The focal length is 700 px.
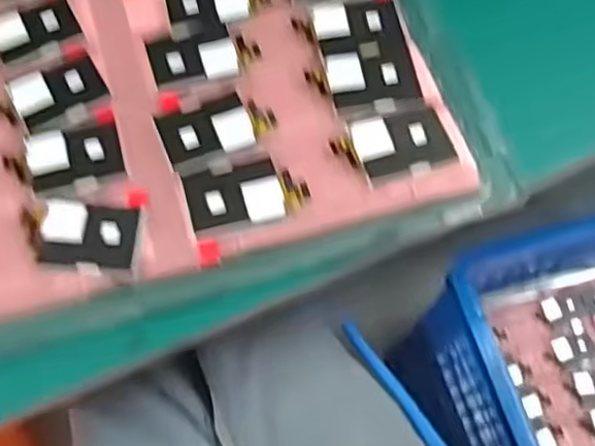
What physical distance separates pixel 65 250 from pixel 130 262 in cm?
3.1

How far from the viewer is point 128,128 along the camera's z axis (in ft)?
1.118

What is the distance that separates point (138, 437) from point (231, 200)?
301 millimetres

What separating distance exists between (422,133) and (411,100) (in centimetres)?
2.0

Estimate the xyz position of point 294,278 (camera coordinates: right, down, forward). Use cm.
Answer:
(-0.3, 2.5, 33.8)

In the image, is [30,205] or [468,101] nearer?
[30,205]

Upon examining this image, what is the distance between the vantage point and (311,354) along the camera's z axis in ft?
1.881

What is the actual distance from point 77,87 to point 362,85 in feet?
0.489

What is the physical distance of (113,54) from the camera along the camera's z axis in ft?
1.177

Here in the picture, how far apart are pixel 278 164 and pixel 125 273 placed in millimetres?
90

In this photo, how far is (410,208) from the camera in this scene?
13.59 inches

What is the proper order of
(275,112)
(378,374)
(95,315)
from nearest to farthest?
(95,315)
(275,112)
(378,374)

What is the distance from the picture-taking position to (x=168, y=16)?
37.1 cm

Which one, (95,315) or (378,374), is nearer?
(95,315)

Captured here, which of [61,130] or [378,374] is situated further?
[378,374]

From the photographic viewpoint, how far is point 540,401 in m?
0.801

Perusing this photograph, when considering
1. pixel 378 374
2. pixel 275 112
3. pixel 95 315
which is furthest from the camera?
pixel 378 374

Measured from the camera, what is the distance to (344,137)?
35.0 centimetres

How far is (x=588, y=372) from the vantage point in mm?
813

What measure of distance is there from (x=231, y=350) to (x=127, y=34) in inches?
12.09

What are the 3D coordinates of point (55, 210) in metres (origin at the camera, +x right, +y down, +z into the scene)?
(-0.116, -0.007, 0.322)

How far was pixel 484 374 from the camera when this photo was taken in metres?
0.687

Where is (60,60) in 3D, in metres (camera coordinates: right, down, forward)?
(-0.127, -0.087, 0.355)
